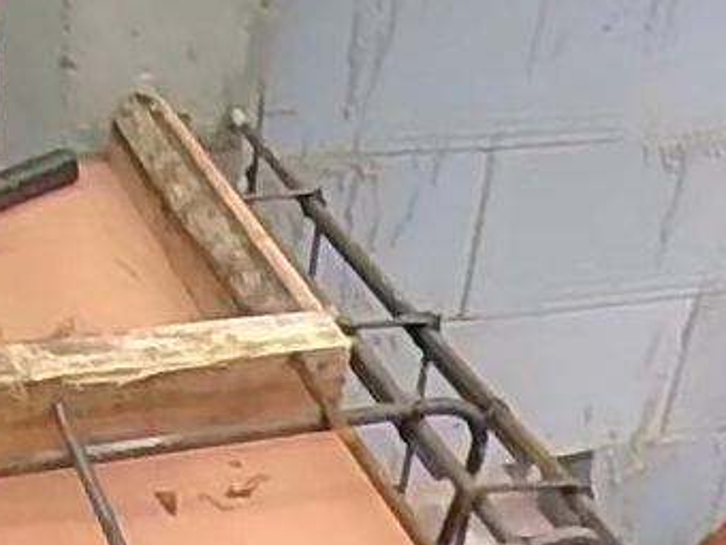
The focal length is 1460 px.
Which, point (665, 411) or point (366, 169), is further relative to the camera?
point (665, 411)

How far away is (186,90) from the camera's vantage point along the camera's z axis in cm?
122.9

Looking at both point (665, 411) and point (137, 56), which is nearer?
point (137, 56)

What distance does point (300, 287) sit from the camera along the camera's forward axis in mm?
911

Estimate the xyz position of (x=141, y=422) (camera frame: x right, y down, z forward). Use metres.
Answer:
(-0.124, 0.084, 0.815)

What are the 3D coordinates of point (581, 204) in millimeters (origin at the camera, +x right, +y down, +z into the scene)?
(249, -78, 1669)

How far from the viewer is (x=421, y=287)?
1.64 metres

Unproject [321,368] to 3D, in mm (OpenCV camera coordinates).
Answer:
(-24, 56, 855)

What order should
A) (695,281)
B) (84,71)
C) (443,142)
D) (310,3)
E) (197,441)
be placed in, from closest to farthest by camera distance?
1. (197,441)
2. (84,71)
3. (310,3)
4. (443,142)
5. (695,281)

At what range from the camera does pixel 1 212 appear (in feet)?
3.56

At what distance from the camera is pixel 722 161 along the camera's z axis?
5.622 feet

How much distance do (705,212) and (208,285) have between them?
92.0cm

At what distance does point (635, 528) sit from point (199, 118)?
3.255ft

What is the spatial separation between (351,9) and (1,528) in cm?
81.8

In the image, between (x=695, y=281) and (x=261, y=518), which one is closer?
(x=261, y=518)

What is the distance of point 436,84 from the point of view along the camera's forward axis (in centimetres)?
153.6

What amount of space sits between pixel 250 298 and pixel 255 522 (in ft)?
0.61

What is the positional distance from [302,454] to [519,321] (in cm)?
90.9

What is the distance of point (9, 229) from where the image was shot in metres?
1.05

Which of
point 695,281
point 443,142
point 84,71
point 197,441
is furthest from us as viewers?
point 695,281

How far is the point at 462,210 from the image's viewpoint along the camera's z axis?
1618mm

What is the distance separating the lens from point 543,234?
5.469ft

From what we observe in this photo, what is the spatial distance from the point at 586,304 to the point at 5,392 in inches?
41.79
